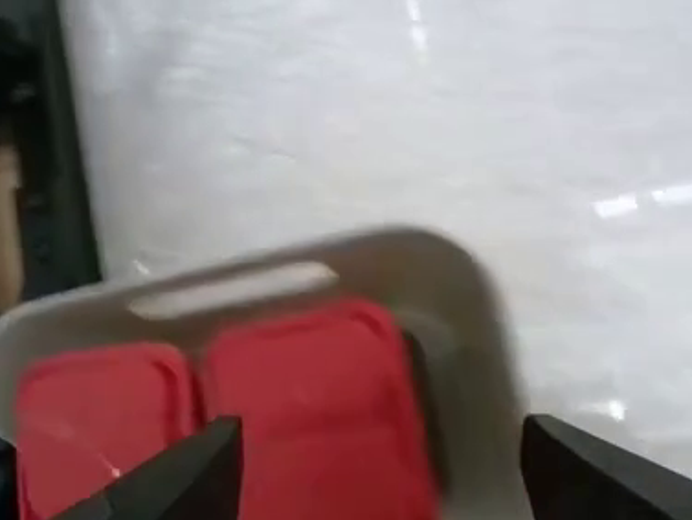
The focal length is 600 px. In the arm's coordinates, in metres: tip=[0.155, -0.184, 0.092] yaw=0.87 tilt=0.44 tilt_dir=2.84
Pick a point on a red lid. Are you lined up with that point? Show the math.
Red lid: at (307, 373)
Going straight down, the gripper lands at: (394, 426)
Gap right in the picture ≈ -0.020 m
Gap up in the picture ≈ 0.011 m
Picture right, in the arm's axes = (cos(yaw), sin(yaw)) = (cos(0.87), sin(0.87)) = (0.645, 0.764)
Picture up, in the arm's axes = (-sin(yaw), cos(yaw)) = (-0.764, 0.645)
Move = gap right * picture right + gap up * picture up = -0.020 * (0.645, 0.764) + 0.011 * (-0.764, 0.645) = (-0.021, -0.008) m
Goal = tip + move = (0.155, -0.184) + (-0.021, -0.008) = (0.134, -0.192) m
Distance to move = sqrt((-0.021)^2 + (-0.008)^2) = 0.022 m
Lined up (within 0.02 m)? 0.022 >= 0.02, so no
